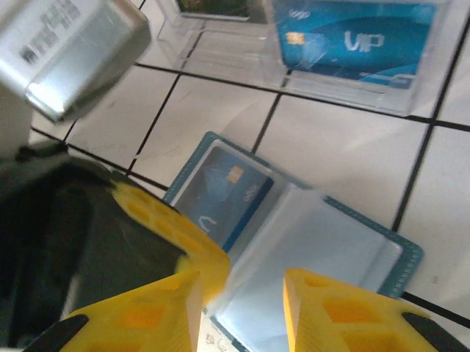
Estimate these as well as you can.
- Along the approach direction, how far must the gripper still advance to reach the glossy card holder at pixel [323, 243]?
- 0.062m
- Is the glossy card holder at pixel [323, 243] leftwards compared to the claw? Write 1 for yes and 0 for no.
- 0
